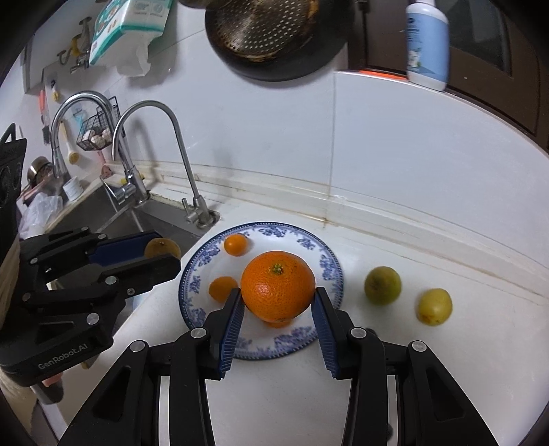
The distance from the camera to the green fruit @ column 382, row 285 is 21.7 cm.
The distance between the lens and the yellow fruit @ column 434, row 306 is 18.5 cm.
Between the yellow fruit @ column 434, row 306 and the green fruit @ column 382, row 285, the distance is 7.3 cm.
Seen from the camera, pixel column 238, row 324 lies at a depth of 9.9 cm.
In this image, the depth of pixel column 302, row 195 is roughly 35.3 cm.
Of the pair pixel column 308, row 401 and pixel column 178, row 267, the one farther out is pixel column 308, row 401.
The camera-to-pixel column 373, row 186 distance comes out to 29.0 cm.
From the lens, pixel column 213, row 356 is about 6.9 cm away.
